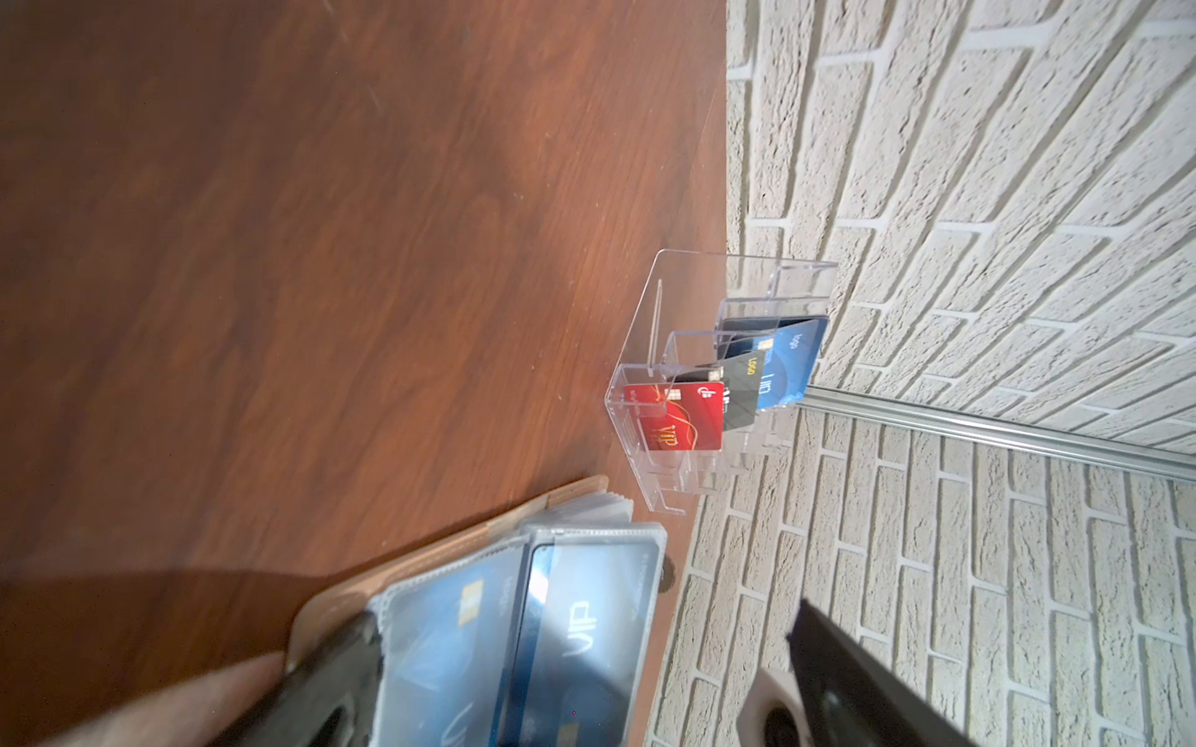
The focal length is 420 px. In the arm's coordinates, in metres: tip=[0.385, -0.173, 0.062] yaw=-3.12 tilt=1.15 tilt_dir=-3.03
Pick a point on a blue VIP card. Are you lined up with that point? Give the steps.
Blue VIP card: pixel (446, 615)
Spot straight below the gripper: (432, 557)
Gap right in the image ≈ -0.001 m
Gap up in the image ≈ -0.018 m
Image right, in the arm's axes = (cos(yaw), sin(yaw)) = (cos(-3.12), sin(-3.12)) = (-1.000, -0.022)
Image up, in the arm's axes = (-sin(yaw), cos(yaw)) = (0.022, -1.000)
Move = gap right × image right + gap up × image up = -0.001 × (-1.000, -0.022) + (-0.018) × (0.022, -1.000) = (0.001, 0.018) m
Target = tip + move = (0.385, -0.173) + (0.001, 0.018) = (0.386, -0.155) m
Distance to move = √(0.001² + 0.018²) = 0.018 m
Lined up (within 0.02 m)? 0.018 < 0.02, so yes
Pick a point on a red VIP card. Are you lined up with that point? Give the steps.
Red VIP card: pixel (687, 429)
Spot straight below the gripper: (432, 557)
Gap right in the image ≈ 0.176 m
Gap up in the image ≈ -0.041 m (measured in the arm's xy plane; from this camera angle, the point appears above the landing spot)
Image right, in the arm's axes = (cos(yaw), sin(yaw)) = (cos(-3.12), sin(-3.12)) = (-1.000, -0.022)
Image up, in the arm's axes = (-sin(yaw), cos(yaw)) = (0.022, -1.000)
Move = gap right × image right + gap up × image up = 0.176 × (-1.000, -0.022) + (-0.041) × (0.022, -1.000) = (-0.177, 0.037) m
Target = tip + move = (0.385, -0.173) + (-0.177, 0.037) = (0.208, -0.136) m
Distance to move = √((-0.177)² + 0.037²) = 0.181 m
Lined up (within 0.02 m)? 0.181 ≥ 0.02, so no
